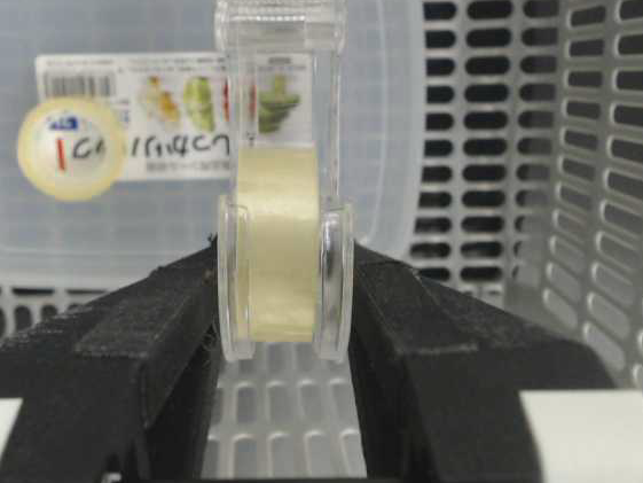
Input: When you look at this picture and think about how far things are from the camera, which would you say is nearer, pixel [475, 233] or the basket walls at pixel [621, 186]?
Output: The basket walls at pixel [621, 186], it seems.
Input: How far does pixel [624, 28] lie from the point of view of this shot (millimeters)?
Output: Looks like 327 millimeters.
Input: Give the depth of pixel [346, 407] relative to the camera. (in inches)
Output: That's 14.5 inches.
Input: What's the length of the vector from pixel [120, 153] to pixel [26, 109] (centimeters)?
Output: Straight line: 4.6 centimeters.
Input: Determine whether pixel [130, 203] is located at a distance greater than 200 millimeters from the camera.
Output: yes
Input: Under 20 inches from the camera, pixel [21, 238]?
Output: yes
